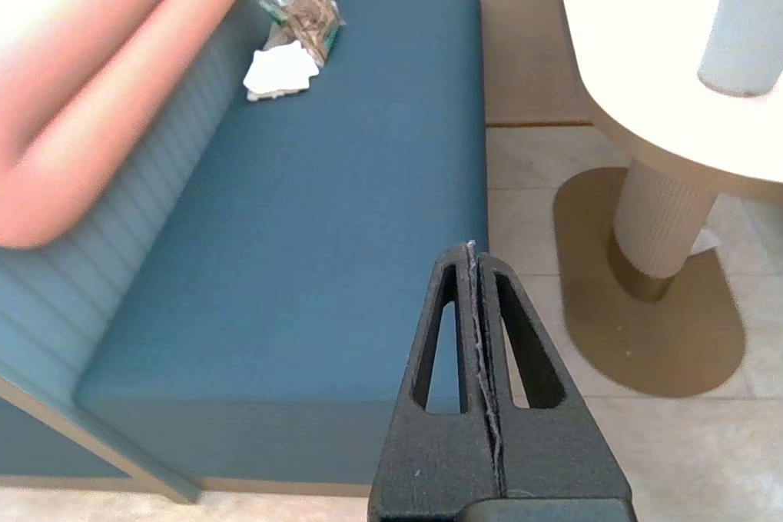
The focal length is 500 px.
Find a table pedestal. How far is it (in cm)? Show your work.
Pixel: (649, 308)
Endpoints: (563, 299), (719, 266)
Size in pixels = √((719 − 563)² + (299 − 266)²) = 159 px
Physical size ≈ 44.0 cm
Distance = focal length × physical size / size in pixels = 500 × 44.0 / 159 = 138.4 cm
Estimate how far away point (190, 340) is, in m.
0.657
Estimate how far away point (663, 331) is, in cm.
125.0
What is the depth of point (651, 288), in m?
1.275
